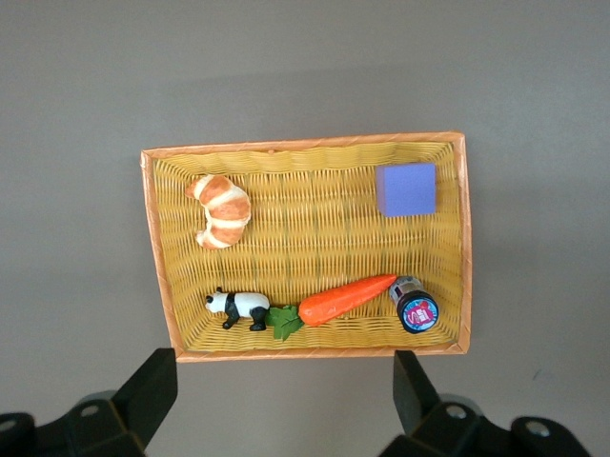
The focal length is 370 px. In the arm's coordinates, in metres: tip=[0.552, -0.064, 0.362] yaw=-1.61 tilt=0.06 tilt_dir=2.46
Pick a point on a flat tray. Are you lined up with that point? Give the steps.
Flat tray: at (315, 229)
Spot straight below the gripper: (310, 241)
Error right in the image ≈ 0.007 m
Error up in the image ≈ 0.016 m
Image right, in the arm's axes = (cos(yaw), sin(yaw)) = (cos(-1.61), sin(-1.61)) = (-0.039, -0.999)
Image up, in the arm's axes = (-sin(yaw), cos(yaw)) = (0.999, -0.039)
Move = error right × image right + error up × image up = 0.007 × (-0.039, -0.999) + 0.016 × (0.999, -0.039) = (0.016, -0.008) m
Goal = tip + move = (0.552, -0.064) + (0.016, -0.008) = (0.568, -0.072) m
Length of the move = √(0.016² + (-0.008)²) = 0.018 m
Lined up (within 0.02 m)? 0.018 < 0.02, so yes
